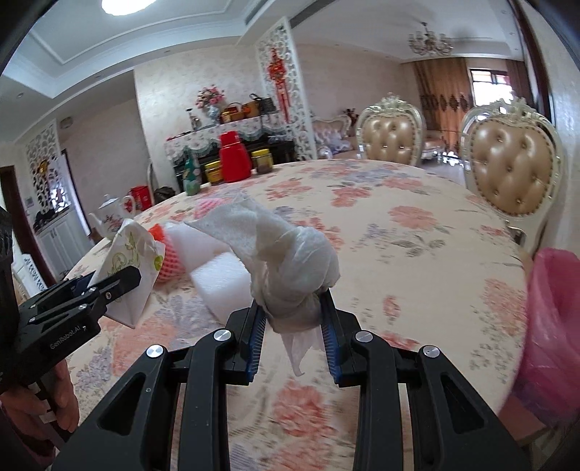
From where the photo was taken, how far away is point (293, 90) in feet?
7.471

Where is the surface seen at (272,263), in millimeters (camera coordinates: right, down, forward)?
(-9, 11, 97)

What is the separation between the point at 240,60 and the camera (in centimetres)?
240.7

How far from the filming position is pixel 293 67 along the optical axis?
6.721ft

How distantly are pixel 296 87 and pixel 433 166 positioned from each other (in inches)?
118.44

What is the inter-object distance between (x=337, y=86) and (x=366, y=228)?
4.021 meters

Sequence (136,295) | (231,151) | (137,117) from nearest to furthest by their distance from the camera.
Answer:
(136,295), (231,151), (137,117)

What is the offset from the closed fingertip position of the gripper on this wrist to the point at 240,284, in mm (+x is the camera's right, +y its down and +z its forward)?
(-55, 11, 96)

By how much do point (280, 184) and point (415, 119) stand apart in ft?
3.021

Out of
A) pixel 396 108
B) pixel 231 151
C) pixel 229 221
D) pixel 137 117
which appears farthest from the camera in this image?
pixel 137 117

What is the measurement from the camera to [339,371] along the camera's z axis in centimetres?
6.5

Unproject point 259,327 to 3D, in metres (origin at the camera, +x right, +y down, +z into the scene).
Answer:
(-0.014, 0.037, 0.087)

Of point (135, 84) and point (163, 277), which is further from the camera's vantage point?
point (135, 84)

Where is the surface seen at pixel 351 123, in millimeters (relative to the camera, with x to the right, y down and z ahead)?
(997, -1974, 3349)

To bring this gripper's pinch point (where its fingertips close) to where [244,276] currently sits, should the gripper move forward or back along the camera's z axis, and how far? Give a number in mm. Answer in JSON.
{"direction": "forward", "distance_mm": 102}

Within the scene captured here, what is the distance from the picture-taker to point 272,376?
0.557 ft

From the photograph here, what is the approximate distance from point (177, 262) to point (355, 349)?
0.347 meters

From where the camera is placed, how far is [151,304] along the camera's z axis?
0.288 m

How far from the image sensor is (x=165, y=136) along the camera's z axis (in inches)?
91.74

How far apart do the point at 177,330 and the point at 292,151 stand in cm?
288.2

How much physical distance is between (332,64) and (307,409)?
4.458m

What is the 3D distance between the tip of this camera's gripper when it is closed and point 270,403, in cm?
10.0

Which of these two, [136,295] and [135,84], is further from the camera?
[135,84]

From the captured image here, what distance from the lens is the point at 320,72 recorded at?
9.985 ft

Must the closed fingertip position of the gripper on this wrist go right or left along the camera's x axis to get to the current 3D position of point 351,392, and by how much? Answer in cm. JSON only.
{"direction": "right", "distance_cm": 4.5}

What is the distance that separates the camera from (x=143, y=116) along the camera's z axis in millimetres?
2089

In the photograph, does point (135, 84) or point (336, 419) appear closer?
point (336, 419)
